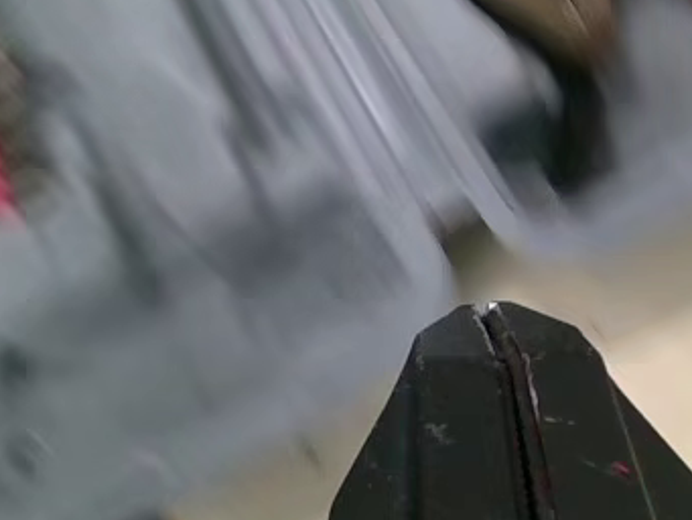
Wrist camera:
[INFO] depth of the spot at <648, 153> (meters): 0.131
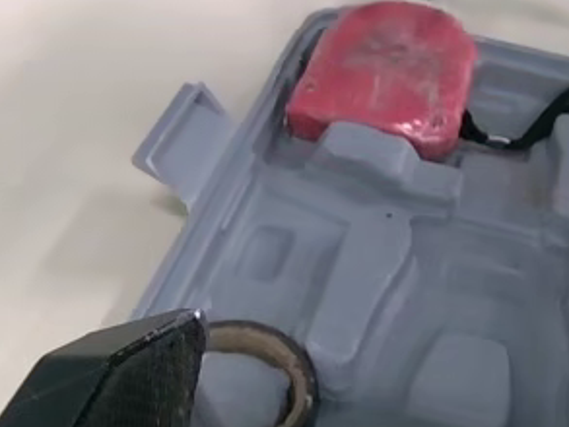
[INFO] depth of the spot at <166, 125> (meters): 0.231
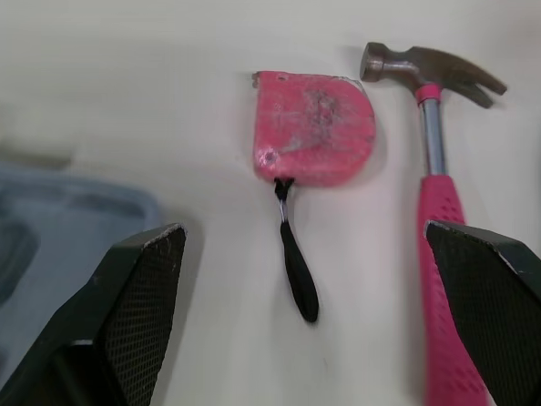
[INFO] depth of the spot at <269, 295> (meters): 0.149
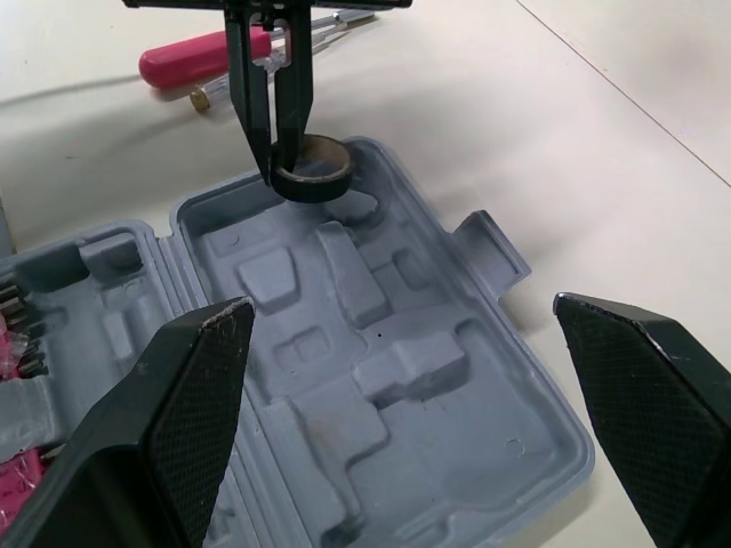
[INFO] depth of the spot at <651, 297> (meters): 0.233
